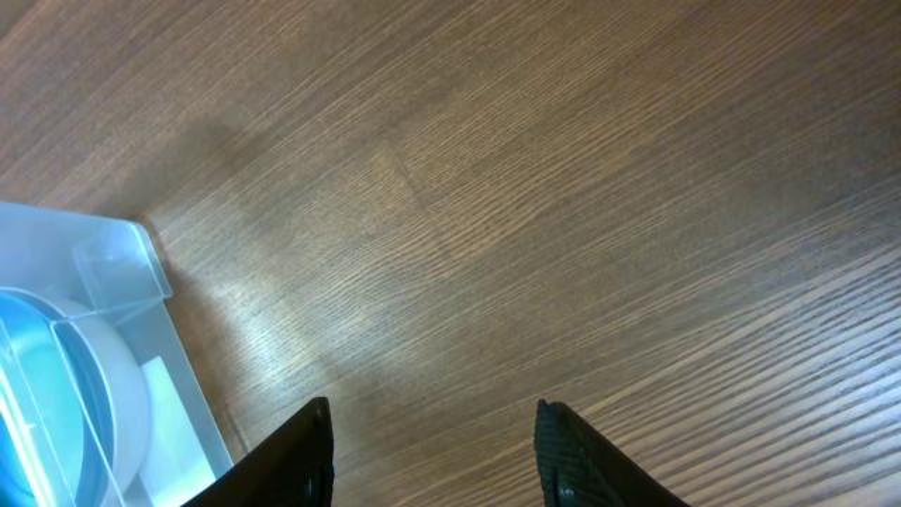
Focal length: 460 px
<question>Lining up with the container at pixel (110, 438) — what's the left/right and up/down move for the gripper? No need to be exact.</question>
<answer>left by 22cm, then down by 17cm</answer>
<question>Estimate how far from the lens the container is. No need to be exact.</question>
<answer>approximately 30cm</answer>
